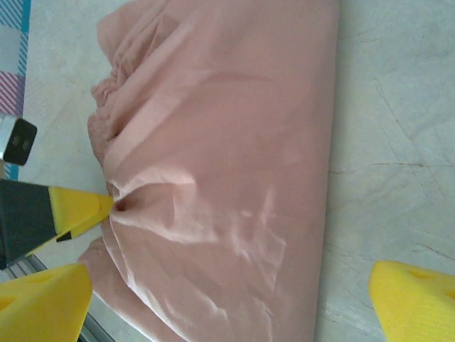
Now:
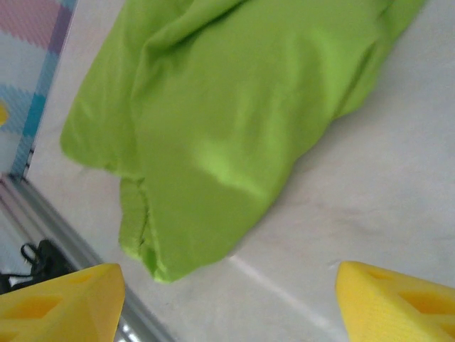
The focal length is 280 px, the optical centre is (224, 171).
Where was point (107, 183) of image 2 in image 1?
hidden
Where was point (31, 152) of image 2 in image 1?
hidden
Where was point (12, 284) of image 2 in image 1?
out of view
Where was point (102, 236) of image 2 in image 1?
hidden
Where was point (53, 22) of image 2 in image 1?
[15, 91]
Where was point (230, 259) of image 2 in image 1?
hidden
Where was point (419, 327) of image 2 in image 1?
on the gripper
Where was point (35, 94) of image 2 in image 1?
hidden
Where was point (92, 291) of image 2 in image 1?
on the gripper
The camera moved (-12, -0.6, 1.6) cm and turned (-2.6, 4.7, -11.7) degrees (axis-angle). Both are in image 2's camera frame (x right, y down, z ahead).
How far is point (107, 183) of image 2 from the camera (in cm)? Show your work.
In image 1: hidden, so can't triangulate
Estimated depth: about 38.1 cm
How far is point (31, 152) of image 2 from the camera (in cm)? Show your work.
In image 1: hidden, so can't triangulate
Estimated depth: about 55.2 cm
